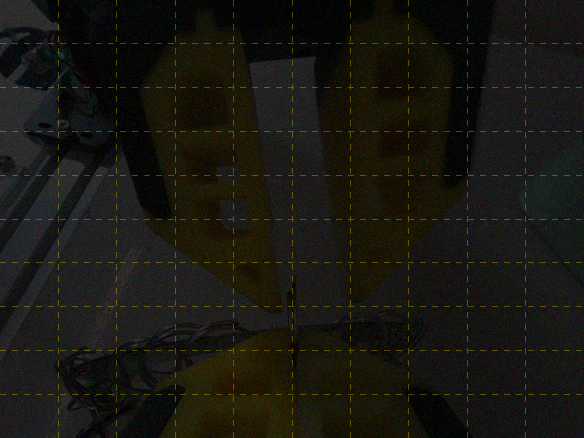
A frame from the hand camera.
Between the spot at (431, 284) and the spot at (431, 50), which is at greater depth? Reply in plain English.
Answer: The farther one is the spot at (431, 284).
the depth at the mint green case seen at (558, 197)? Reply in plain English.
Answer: 30.2 centimetres, roughly.
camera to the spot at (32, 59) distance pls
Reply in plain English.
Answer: 29.9 centimetres, roughly.
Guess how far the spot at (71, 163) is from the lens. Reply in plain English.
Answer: About 29.1 centimetres from the camera.
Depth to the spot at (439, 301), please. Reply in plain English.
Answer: Looks like 27.8 centimetres.
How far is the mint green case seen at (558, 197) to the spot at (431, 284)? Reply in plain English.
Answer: They're about 13.7 centimetres apart.
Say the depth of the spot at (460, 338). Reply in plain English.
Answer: That's 26.4 centimetres.
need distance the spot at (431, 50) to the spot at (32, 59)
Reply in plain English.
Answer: They're about 35.1 centimetres apart.
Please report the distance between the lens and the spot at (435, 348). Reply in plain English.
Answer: The spot at (435, 348) sits about 25.8 centimetres away.
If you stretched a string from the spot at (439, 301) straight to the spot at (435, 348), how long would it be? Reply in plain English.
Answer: Approximately 3.7 centimetres.
